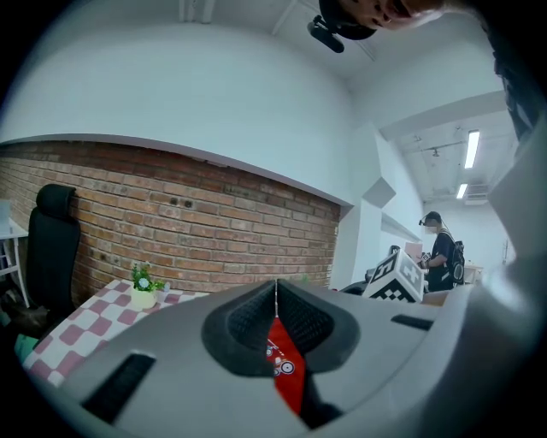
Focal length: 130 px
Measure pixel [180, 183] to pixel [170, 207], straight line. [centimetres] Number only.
12.6

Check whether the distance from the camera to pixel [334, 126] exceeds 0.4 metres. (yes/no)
Yes

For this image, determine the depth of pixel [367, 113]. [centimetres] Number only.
88.9

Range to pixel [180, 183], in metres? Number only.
0.539

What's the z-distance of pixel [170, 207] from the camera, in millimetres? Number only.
521

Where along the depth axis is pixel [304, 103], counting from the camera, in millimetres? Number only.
710

